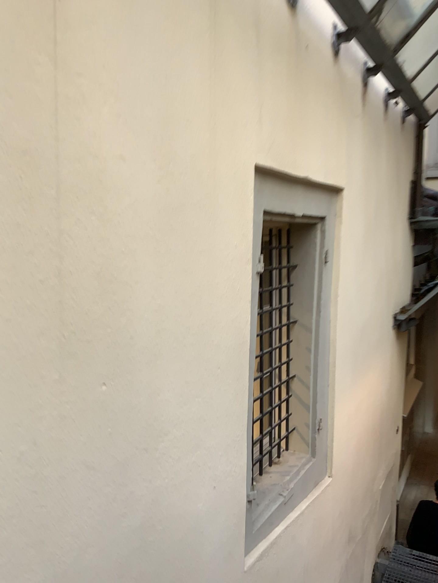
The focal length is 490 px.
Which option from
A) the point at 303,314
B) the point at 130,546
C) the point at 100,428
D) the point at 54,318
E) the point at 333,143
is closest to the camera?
the point at 54,318

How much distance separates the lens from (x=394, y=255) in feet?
13.9

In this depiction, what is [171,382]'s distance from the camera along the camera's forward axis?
4.66 feet

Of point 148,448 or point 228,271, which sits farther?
point 228,271

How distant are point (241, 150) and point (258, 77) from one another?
0.29m

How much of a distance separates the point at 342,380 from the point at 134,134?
2.31 m

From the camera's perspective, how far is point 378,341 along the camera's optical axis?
3.83 m

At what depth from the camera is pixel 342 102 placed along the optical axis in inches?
104

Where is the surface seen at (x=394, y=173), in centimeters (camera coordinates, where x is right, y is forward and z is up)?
(145, 402, 97)

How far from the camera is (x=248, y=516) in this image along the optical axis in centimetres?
214

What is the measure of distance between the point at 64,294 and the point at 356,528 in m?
3.49

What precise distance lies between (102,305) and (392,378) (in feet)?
12.4

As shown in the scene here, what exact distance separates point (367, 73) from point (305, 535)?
2.67 m

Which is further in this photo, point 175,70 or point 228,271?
point 228,271

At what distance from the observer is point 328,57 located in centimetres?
239

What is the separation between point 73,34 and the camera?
1002 millimetres

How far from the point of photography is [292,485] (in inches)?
101

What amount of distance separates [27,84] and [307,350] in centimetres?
225

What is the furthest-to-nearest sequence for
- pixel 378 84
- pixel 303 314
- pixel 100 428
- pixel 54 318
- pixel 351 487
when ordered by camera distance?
pixel 351 487 → pixel 378 84 → pixel 303 314 → pixel 100 428 → pixel 54 318

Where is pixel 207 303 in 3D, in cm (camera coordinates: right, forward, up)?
(-4, 156, -4)

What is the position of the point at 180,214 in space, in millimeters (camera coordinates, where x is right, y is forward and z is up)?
(-113, 1386, 216)

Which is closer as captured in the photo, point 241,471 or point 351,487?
point 241,471

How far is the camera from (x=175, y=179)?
4.44ft
